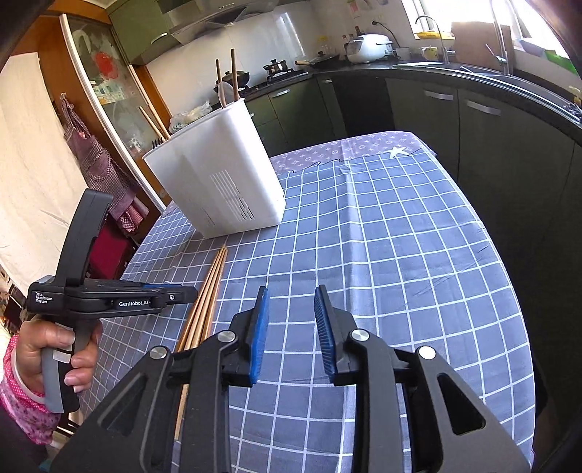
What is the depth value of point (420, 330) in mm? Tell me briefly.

Judging by eye, point (420, 330) is 138 mm from the camera.

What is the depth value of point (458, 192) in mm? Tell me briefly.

Judging by eye, point (458, 192) is 211 mm from the camera.

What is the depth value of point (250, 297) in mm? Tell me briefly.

Judging by eye, point (250, 297) is 222 mm from the camera.

